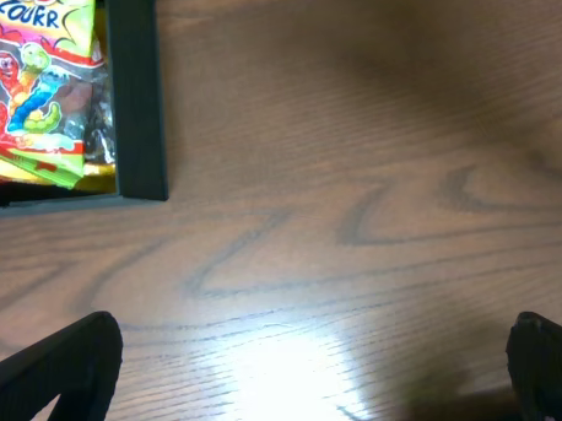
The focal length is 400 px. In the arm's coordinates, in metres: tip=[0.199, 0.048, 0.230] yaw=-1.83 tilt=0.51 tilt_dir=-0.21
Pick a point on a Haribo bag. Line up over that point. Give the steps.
Haribo bag: at (26, 53)
Spot straight below the gripper: (321, 263)
Error right in the picture ≈ -0.197 m
Error up in the picture ≈ 0.144 m
Picture right, in the arm's axes = (cos(yaw), sin(yaw)) = (cos(-1.83), sin(-1.83)) = (-0.256, -0.967)
Picture up, in the arm's axes = (-sin(yaw), cos(yaw)) = (0.967, -0.256)
Move = error right · picture right + error up · picture up = -0.197 · (-0.256, -0.967) + 0.144 · (0.967, -0.256) = (0.190, 0.154) m
Goal = tip + move = (0.199, 0.048) + (0.190, 0.154) = (0.389, 0.202) m
Length of the move = √(0.190² + 0.154²) = 0.245 m
Lined up already (within 0.02 m)? 0.245 ≥ 0.02, so no
